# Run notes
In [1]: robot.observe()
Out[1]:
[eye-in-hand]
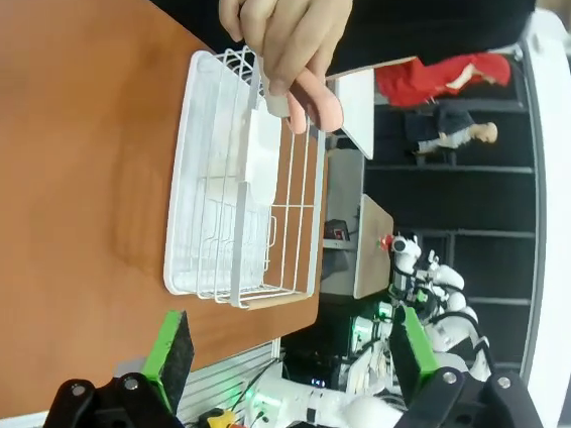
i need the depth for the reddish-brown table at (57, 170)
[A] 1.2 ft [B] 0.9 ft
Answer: A
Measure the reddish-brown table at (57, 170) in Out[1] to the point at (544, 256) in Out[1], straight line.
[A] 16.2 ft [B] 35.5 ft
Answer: A
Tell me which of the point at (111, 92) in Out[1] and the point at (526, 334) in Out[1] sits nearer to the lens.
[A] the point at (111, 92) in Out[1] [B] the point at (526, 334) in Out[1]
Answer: A
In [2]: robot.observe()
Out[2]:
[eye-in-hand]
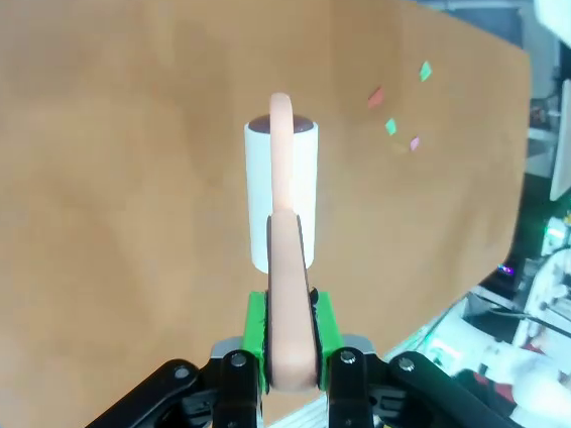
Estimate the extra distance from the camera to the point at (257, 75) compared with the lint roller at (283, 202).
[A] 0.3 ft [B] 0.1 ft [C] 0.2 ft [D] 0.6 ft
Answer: D
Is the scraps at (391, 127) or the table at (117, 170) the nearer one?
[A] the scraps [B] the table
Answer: B
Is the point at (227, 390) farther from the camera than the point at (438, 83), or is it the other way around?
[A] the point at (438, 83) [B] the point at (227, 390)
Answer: A
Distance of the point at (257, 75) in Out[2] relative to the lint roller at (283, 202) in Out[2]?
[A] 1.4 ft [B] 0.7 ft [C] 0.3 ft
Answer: B
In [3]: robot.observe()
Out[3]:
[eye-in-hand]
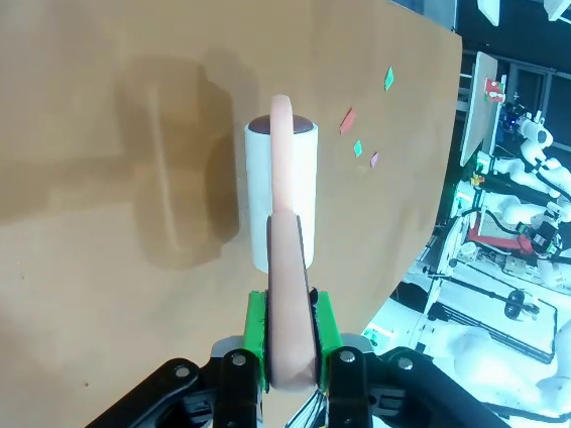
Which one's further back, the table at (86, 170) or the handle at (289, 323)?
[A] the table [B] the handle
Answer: A
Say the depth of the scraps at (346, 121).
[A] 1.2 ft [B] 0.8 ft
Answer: A
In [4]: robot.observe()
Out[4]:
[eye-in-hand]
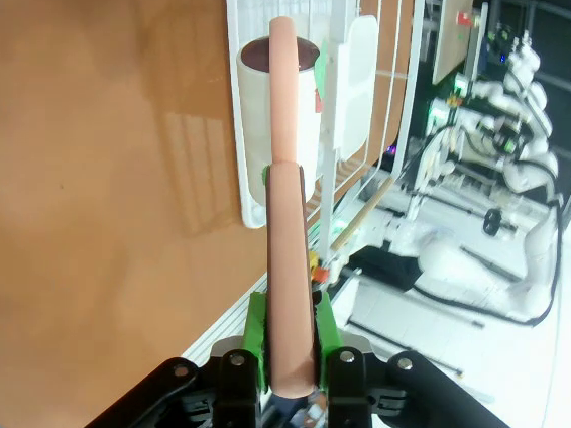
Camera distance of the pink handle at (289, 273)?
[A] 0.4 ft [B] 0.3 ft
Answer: A
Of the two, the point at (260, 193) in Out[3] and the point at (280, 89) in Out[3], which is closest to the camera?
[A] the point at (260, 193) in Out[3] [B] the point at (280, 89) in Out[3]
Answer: A
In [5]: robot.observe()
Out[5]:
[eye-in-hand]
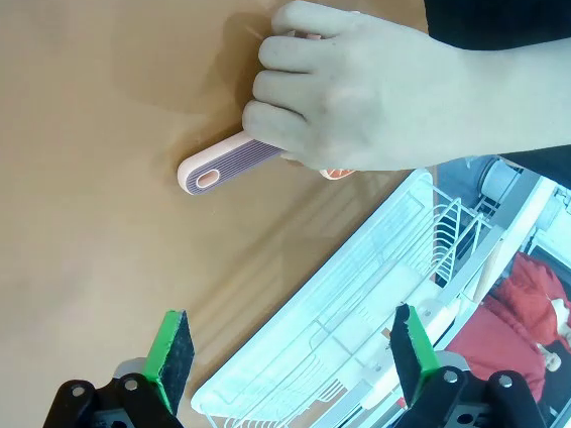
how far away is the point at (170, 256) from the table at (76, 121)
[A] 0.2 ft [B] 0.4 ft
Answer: B
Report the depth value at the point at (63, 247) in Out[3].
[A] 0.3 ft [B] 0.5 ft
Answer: B
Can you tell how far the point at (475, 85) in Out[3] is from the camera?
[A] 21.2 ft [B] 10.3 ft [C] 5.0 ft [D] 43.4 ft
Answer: C
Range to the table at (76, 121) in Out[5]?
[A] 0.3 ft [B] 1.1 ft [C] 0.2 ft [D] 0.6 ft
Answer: D
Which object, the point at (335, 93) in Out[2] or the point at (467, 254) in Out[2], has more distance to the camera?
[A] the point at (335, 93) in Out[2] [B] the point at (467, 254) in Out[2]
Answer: B
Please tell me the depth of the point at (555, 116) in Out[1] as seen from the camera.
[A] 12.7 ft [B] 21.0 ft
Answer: A
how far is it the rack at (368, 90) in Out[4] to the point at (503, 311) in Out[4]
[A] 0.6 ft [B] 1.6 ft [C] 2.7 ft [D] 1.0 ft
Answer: C
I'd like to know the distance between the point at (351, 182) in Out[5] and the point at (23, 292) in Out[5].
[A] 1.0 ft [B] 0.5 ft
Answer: A
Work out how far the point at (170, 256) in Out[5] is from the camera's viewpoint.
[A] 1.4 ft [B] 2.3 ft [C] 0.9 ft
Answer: C
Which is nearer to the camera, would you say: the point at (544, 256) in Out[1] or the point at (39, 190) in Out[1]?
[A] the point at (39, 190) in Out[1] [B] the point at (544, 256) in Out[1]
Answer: A
